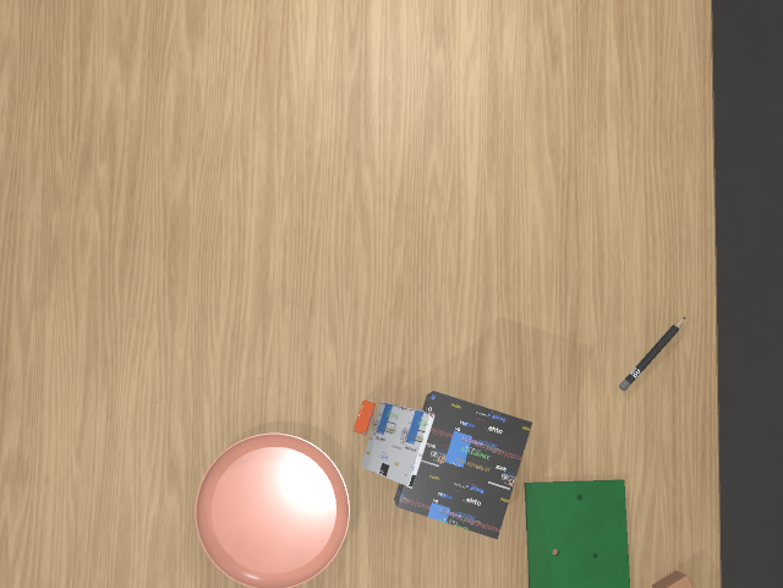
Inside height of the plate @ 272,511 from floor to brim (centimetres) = 1.6
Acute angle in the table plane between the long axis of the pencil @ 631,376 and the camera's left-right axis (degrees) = 47
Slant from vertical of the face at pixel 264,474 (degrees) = 90
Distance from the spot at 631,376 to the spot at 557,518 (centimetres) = 15.2
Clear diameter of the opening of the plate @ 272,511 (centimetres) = 14.1
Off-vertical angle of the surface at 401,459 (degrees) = 18
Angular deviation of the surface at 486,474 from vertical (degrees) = 90
